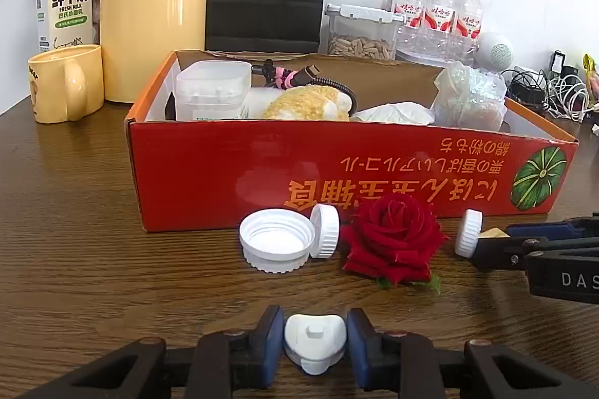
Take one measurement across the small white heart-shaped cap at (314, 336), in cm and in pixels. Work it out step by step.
True span ≈ 2.4 cm
Opposite edges: (314, 375), (315, 315)
Apparent span = √((315 - 314)² + (375 - 315)²) = 60 px
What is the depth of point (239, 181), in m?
0.209
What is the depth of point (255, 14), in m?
0.504
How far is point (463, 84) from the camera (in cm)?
27.8
